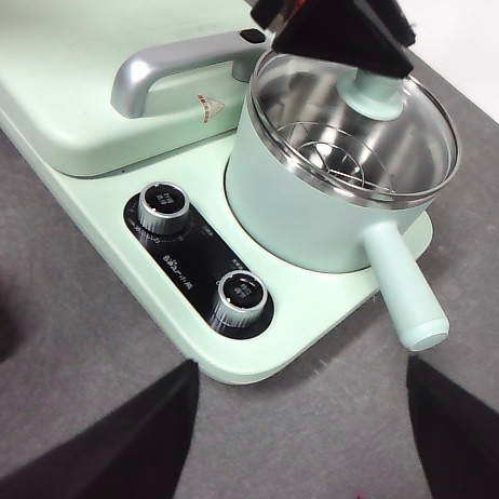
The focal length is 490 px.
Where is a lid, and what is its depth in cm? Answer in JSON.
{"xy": [393, 157], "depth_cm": 40.2}
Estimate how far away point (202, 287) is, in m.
0.326
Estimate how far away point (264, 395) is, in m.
0.357
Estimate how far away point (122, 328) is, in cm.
35.0
